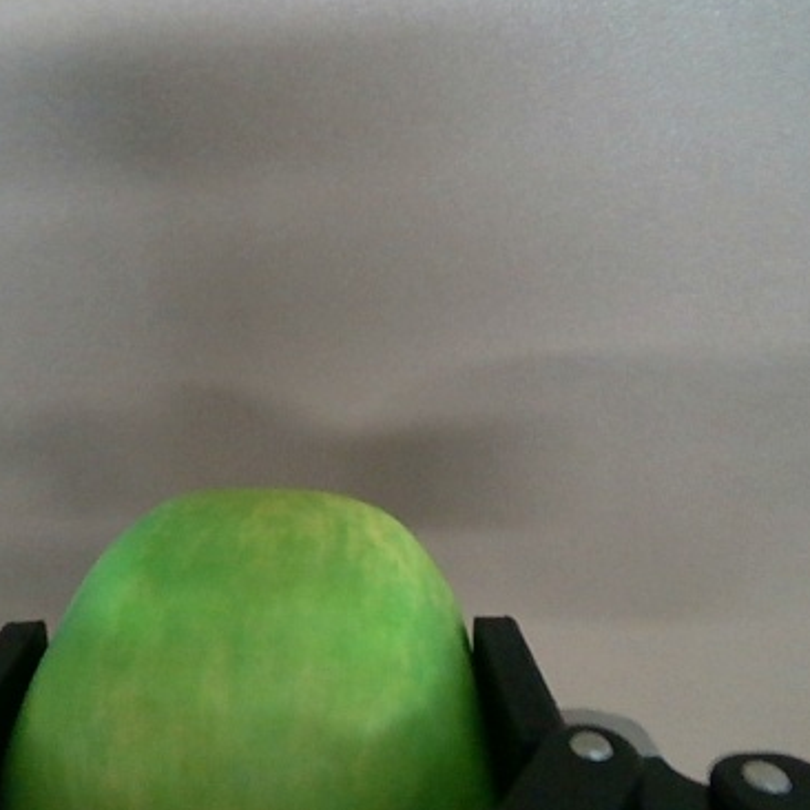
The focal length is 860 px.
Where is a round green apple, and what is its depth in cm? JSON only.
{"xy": [251, 693], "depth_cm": 11.1}
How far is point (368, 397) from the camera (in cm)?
21.2
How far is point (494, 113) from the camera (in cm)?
18.4
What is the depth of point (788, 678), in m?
0.234
